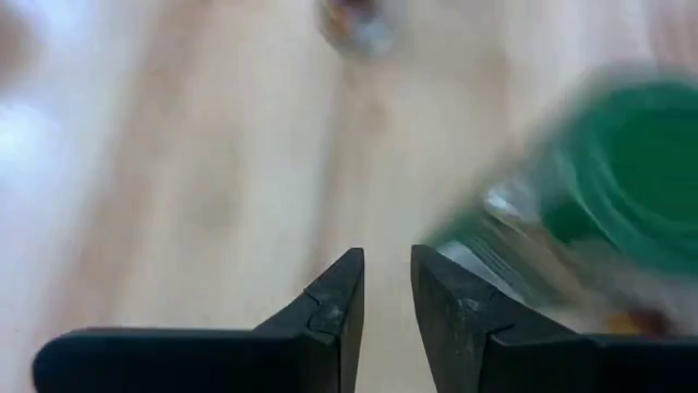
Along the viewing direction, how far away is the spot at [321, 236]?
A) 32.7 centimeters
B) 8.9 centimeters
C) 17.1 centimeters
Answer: C)
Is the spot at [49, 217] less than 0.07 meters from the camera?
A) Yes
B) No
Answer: B)
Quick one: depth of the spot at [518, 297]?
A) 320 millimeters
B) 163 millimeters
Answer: B)
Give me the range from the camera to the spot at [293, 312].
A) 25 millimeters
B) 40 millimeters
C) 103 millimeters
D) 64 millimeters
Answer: D)
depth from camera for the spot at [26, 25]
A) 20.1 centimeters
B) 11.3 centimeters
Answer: A)
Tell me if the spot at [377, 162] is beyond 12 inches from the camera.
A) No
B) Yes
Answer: A)
